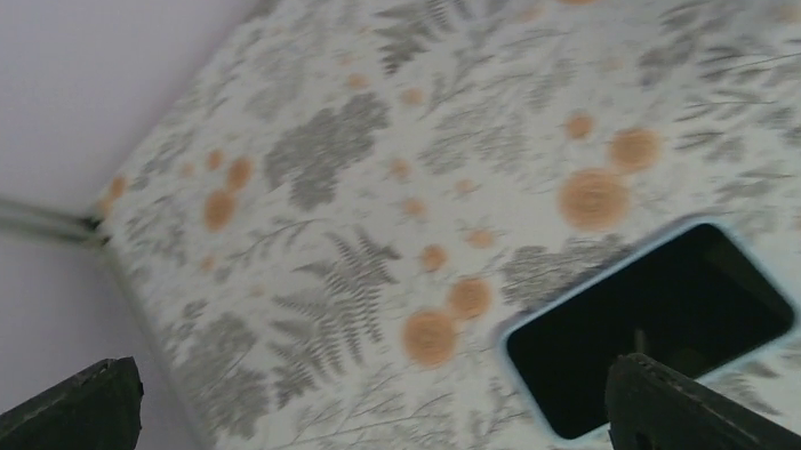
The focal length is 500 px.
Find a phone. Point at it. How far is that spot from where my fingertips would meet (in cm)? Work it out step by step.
Where the fingertips would meet: at (371, 384), depth ≈ 9.5 cm
Phone: at (688, 304), depth ≈ 28.5 cm
Forward = object depth - fingertip depth = 28.5 - 9.5 = 19.0 cm
Right of the fingertips ≈ 18.8 cm
Down from the fingertips ≈ 2.3 cm
Distance = √(forward² + right² + down²) = √(19.0² + 18.8² + 2.3²) = 26.8 cm
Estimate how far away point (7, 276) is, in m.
0.461
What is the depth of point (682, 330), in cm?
28.3
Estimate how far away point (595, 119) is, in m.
0.337
